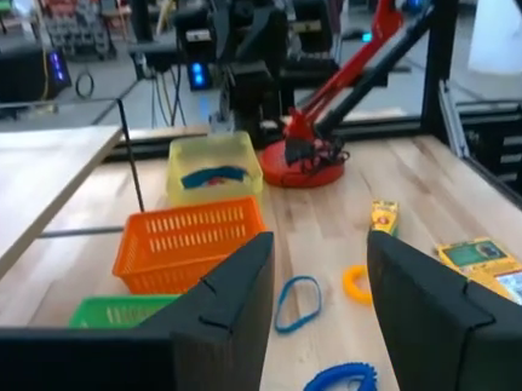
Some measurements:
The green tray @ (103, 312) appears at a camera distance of 340 millimetres.
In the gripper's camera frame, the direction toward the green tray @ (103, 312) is down.
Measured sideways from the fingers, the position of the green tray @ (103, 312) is 172 millimetres left.
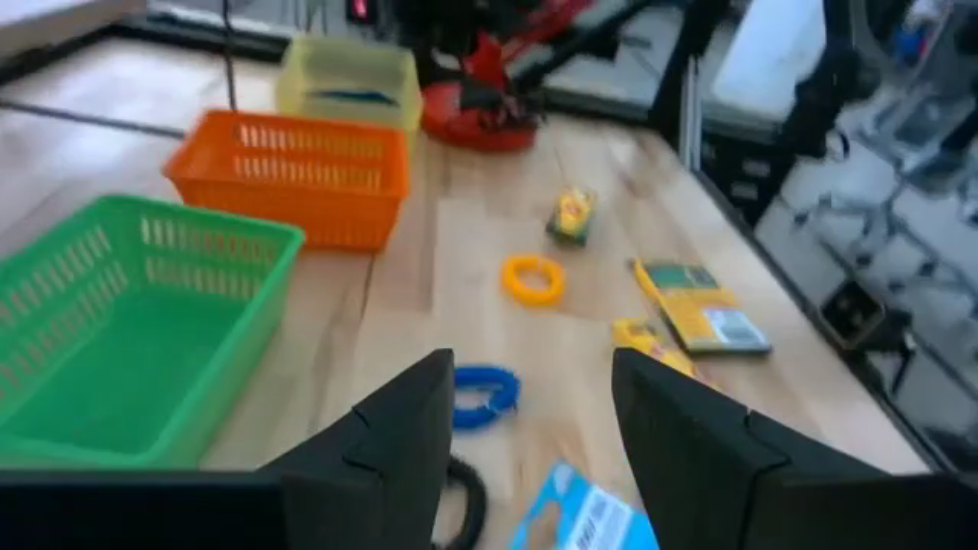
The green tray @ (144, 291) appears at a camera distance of 289 millimetres.
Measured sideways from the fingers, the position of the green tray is 217 millimetres left.
